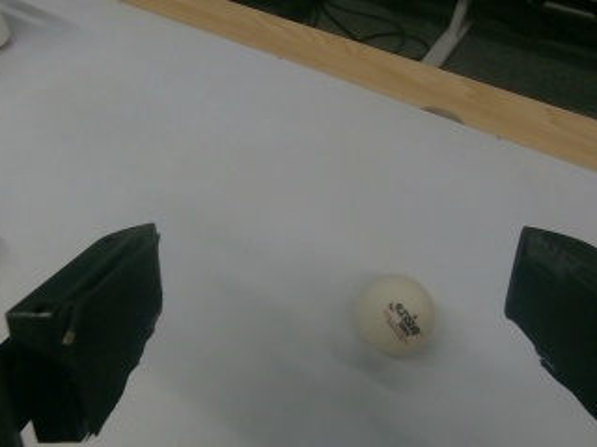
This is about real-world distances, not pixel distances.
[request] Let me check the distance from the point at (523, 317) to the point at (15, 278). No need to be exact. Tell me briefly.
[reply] About 26 cm.
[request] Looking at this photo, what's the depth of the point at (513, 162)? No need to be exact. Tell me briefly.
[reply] About 31 cm from the camera.
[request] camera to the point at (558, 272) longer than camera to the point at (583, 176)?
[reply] no
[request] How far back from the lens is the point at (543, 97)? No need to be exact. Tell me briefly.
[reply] Looks like 142 cm.
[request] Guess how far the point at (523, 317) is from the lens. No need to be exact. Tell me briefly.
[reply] 8 cm.
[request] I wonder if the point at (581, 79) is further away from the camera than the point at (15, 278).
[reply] yes
